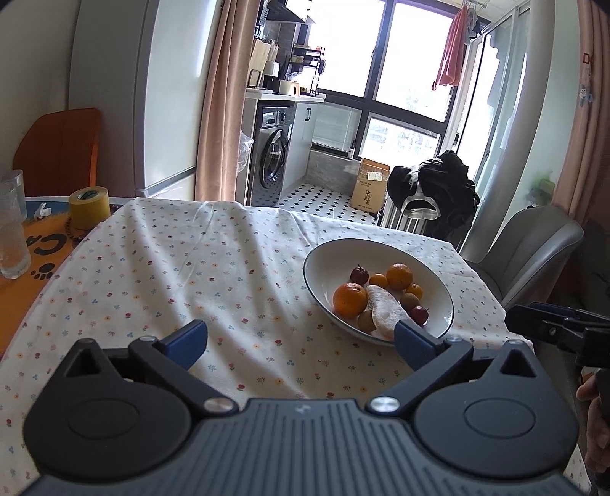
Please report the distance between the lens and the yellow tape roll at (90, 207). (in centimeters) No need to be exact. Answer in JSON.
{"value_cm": 37}
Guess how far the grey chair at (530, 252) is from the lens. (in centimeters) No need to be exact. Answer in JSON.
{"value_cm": 88}
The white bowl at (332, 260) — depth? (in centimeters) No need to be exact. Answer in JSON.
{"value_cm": 40}
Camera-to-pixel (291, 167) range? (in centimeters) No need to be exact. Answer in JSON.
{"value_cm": 237}
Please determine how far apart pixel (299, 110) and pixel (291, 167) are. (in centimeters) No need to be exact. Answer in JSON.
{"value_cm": 51}
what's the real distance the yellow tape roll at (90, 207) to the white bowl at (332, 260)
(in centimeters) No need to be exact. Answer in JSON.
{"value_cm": 40}
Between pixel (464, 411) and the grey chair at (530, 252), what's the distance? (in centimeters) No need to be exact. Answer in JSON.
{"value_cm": 123}
